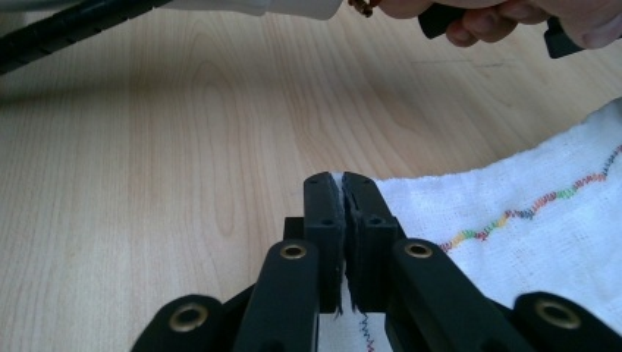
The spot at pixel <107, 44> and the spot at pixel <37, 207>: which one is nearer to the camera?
the spot at pixel <37, 207>
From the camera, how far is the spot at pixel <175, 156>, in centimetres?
Estimated at 17.2 centimetres.
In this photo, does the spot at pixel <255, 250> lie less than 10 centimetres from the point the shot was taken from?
nope
